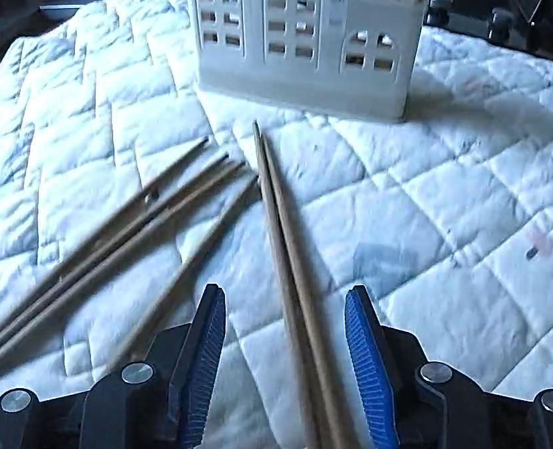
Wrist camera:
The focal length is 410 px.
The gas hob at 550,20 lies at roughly 56.2 cm from the camera.
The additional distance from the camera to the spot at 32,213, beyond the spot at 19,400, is 19.1 cm.
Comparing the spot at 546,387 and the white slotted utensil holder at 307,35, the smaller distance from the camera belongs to the spot at 546,387.
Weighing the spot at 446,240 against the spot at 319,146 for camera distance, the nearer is the spot at 446,240.
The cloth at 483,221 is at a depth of 25.3 cm.
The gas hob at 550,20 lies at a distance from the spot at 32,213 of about 82.3 cm.
